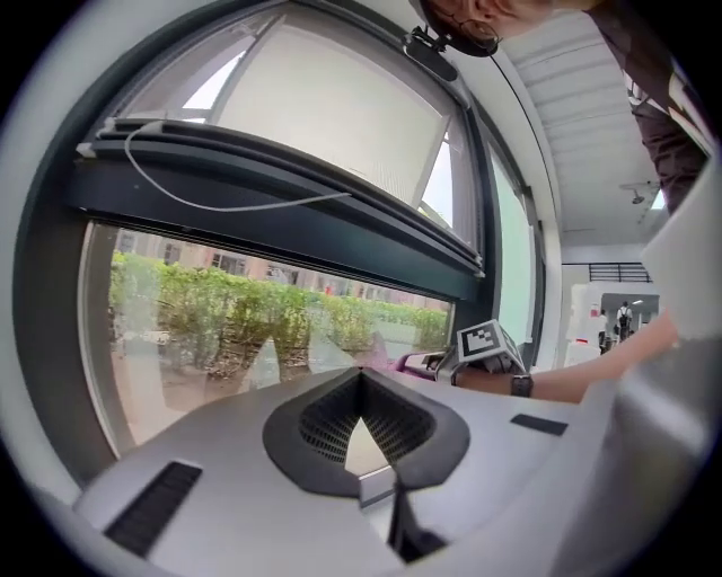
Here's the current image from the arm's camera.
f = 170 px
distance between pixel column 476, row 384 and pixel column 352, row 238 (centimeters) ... 25.7
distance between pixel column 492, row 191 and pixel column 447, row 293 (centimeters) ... 36.2
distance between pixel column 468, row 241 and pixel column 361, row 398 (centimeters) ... 47.6
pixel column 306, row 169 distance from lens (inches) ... 6.5
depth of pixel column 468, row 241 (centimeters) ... 41.3
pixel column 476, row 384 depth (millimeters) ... 181
